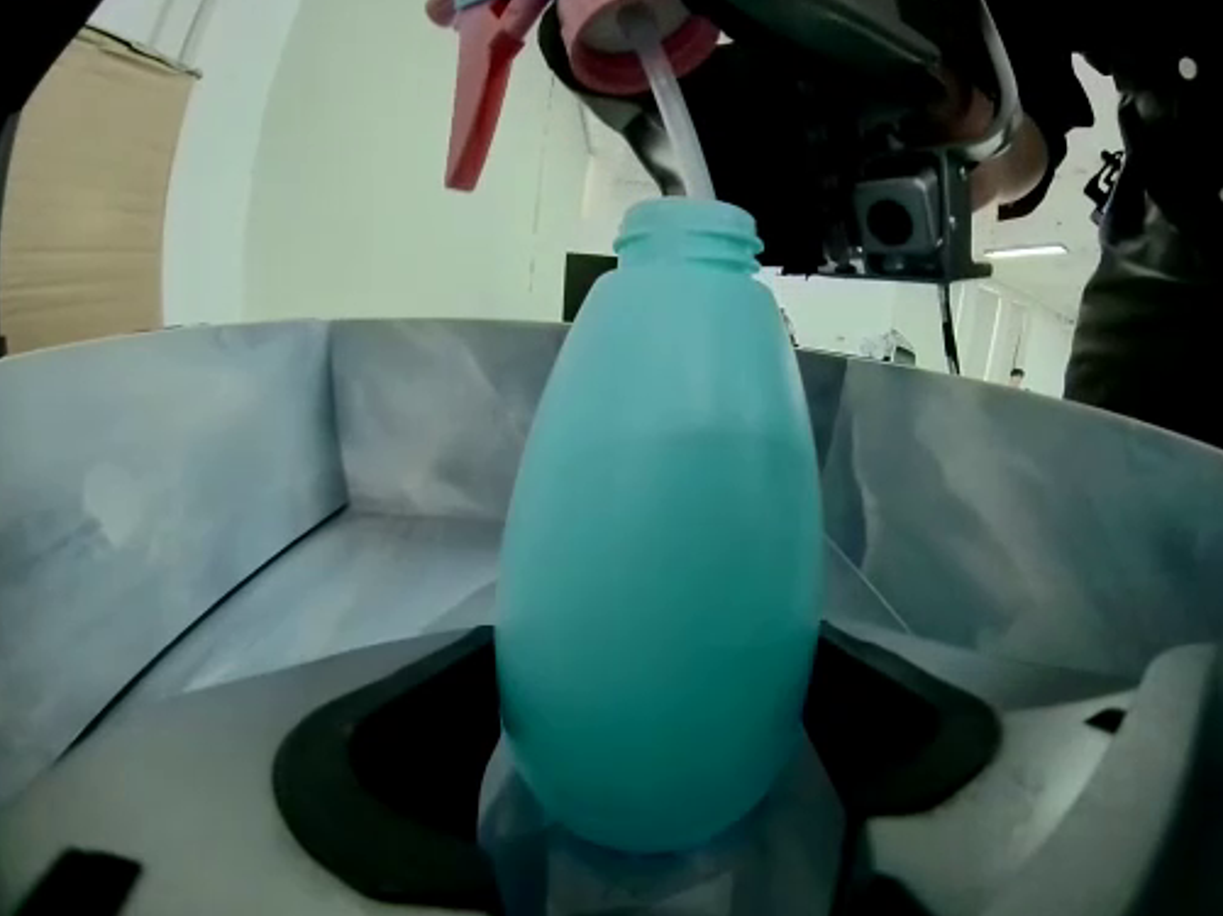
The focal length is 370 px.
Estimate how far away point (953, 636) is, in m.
0.130
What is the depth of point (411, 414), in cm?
21.3
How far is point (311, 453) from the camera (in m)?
0.187
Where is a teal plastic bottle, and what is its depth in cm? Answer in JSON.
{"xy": [660, 560], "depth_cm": 5.6}
